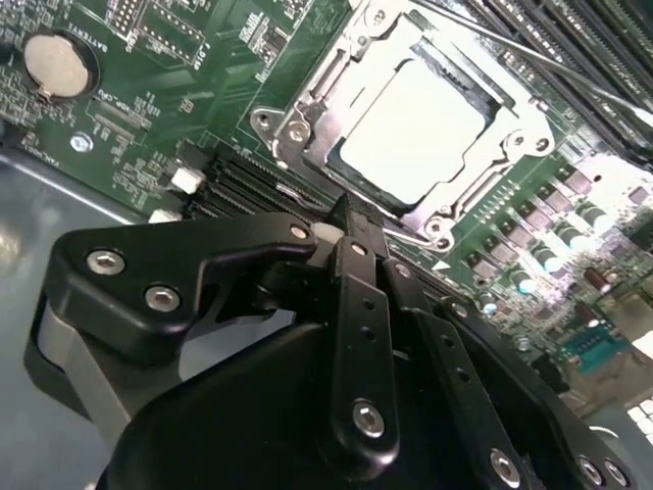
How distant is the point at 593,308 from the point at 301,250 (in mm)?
178

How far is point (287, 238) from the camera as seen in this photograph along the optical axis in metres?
0.110

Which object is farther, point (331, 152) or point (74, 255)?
point (331, 152)

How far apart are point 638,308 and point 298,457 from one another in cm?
19.9

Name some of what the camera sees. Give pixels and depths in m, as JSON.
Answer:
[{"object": "motherboard socket", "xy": [306, 112], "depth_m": 0.147}, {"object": "cpu", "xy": [412, 129], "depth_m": 0.149}, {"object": "coin battery", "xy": [56, 62], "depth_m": 0.135}]

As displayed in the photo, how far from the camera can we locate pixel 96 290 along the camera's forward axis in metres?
0.068

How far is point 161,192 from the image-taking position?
0.167 meters

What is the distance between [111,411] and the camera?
65 mm

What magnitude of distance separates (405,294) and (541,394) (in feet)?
0.135

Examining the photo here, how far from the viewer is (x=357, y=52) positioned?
0.137 m

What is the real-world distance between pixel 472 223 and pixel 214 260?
0.128m

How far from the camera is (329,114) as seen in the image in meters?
0.146

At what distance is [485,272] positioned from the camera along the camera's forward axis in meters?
0.186

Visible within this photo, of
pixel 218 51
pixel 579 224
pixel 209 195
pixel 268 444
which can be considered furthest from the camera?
pixel 579 224

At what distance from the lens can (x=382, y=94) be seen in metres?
0.142

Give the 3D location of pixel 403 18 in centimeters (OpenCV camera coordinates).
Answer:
(2.6, -7.3, 13.1)

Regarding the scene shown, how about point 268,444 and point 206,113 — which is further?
point 206,113

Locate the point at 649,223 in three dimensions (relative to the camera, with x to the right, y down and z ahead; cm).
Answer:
(14.8, -0.9, 18.3)
